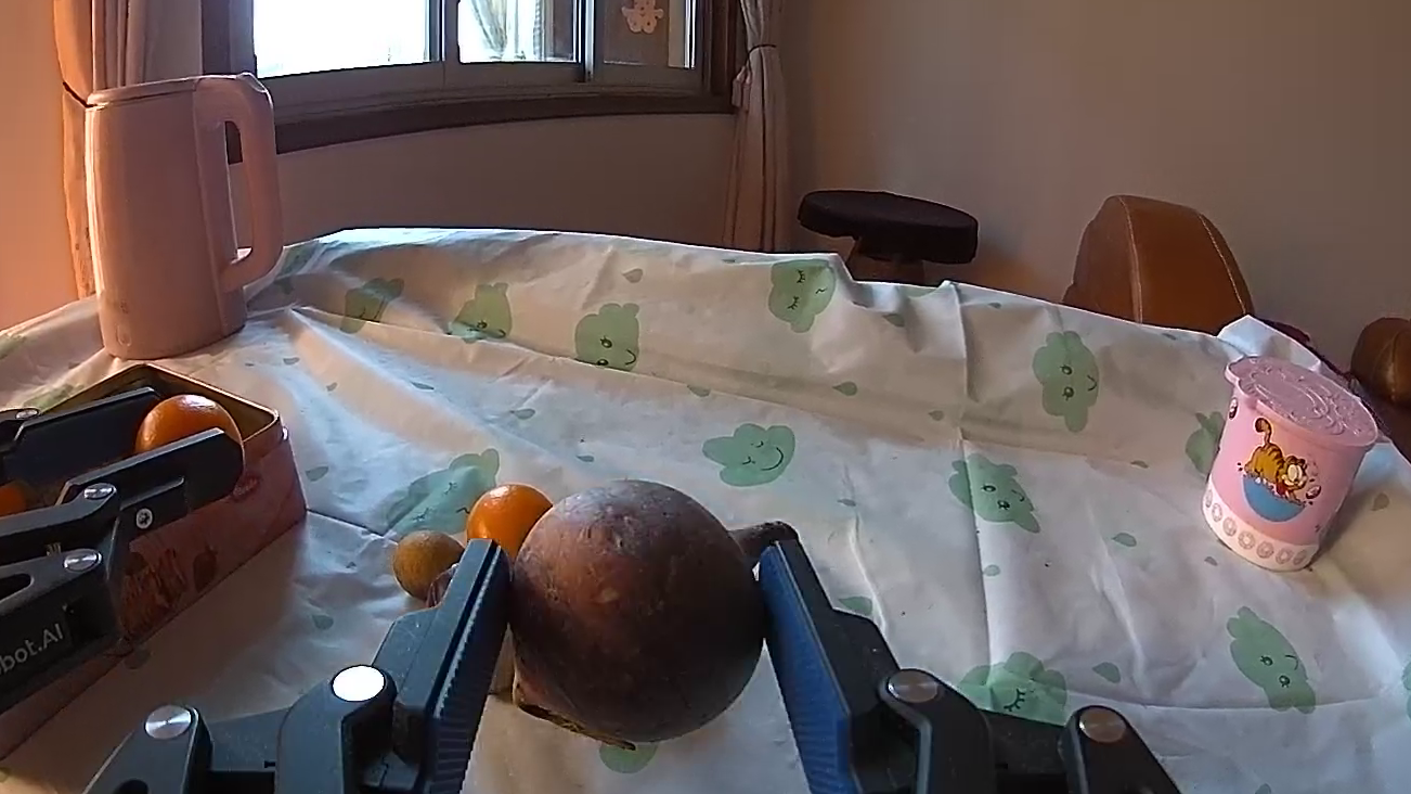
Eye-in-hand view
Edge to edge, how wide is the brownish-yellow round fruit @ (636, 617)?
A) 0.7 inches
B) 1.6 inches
B
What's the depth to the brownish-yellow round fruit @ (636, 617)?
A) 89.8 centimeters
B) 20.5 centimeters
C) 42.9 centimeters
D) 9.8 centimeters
D
